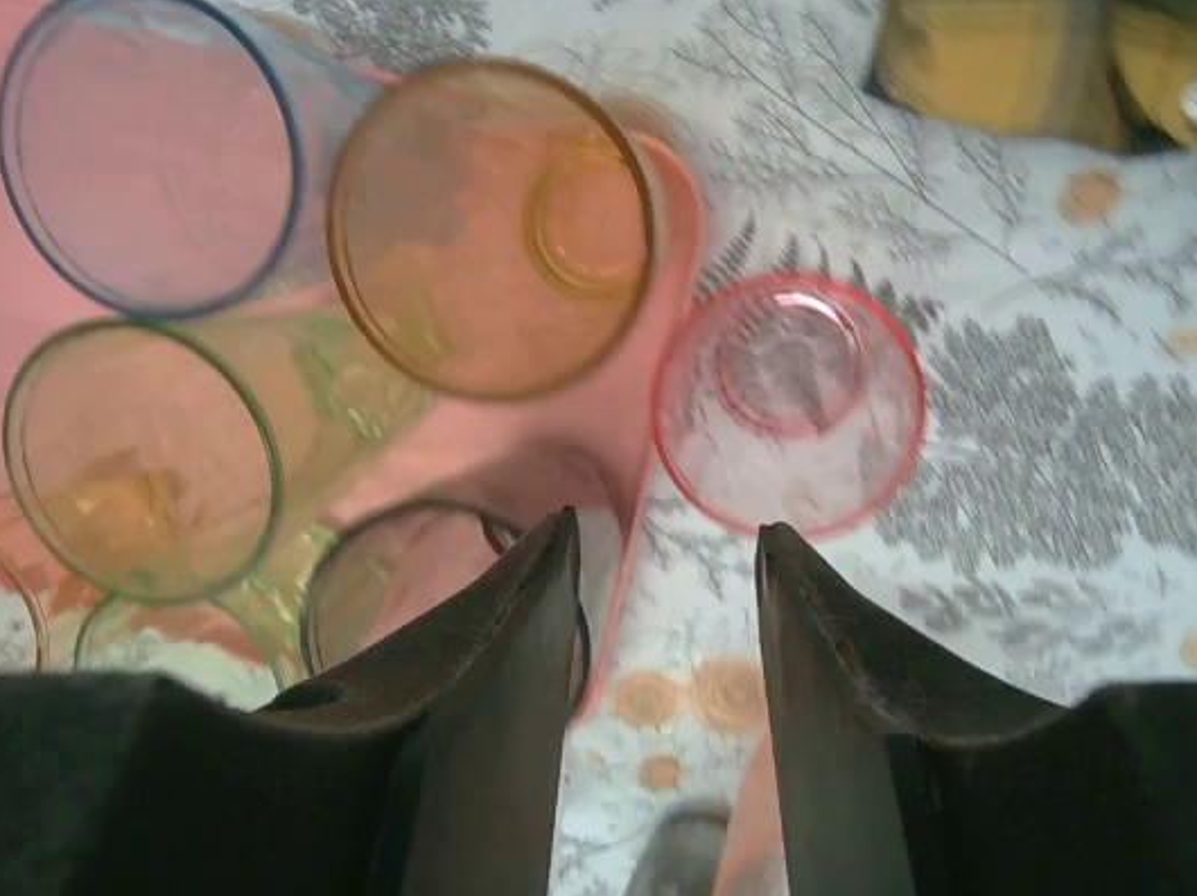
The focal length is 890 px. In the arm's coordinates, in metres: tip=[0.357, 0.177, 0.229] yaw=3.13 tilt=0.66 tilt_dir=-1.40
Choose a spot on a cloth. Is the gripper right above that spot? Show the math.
Cloth: pixel (1087, 14)
Spot straight below the gripper: (752, 356)
Error right in the picture ≈ 0.102 m
Error up in the picture ≈ 0.114 m
Picture right, in the arm's axes = (cos(yaw), sin(yaw)) = (cos(3.13), sin(3.13)) = (-1.000, 0.012)
Picture up, in the arm's axes = (-sin(yaw), cos(yaw)) = (-0.012, -1.000)
Move = error right · picture right + error up · picture up = 0.102 · (-1.000, 0.012) + 0.114 · (-0.012, -1.000) = (-0.103, -0.113) m
Goal = tip + move = (0.357, 0.177) + (-0.103, -0.113) = (0.254, 0.064) m
Distance to move = √((-0.103)² + (-0.113)²) = 0.153 m
Lined up (within 0.02 m)? 0.153 ≥ 0.02, so no
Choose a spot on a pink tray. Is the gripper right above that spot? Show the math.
Pink tray: pixel (7, 296)
Spot straight below the gripper: (752, 356)
Error right in the picture ≈ -0.330 m
Error up in the picture ≈ 0.021 m
Picture right, in the arm's axes = (cos(yaw), sin(yaw)) = (cos(3.13), sin(3.13)) = (-1.000, 0.012)
Picture up, in the arm's axes = (-sin(yaw), cos(yaw)) = (-0.012, -1.000)
Move = error right · picture right + error up · picture up = -0.330 · (-1.000, 0.012) + 0.021 · (-0.012, -1.000) = (0.330, -0.025) m
Goal = tip + move = (0.357, 0.177) + (0.330, -0.025) = (0.687, 0.152) m
Distance to move = √(0.330² + (-0.025)²) = 0.331 m
Lined up (within 0.02 m)? 0.331 ≥ 0.02, so no
